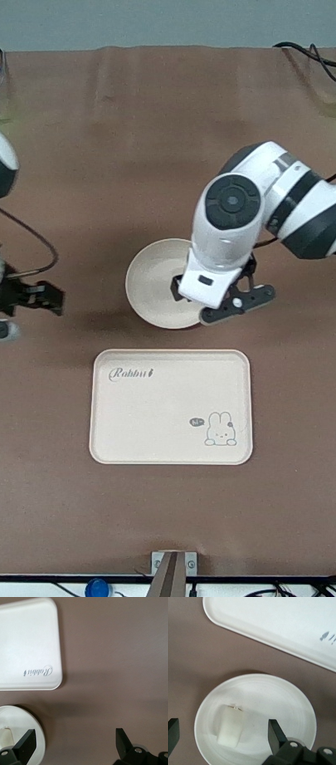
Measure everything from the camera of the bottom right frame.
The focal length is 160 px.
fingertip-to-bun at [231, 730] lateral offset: right: 0.7cm
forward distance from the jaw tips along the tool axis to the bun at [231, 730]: 8.2cm
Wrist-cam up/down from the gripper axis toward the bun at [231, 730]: down
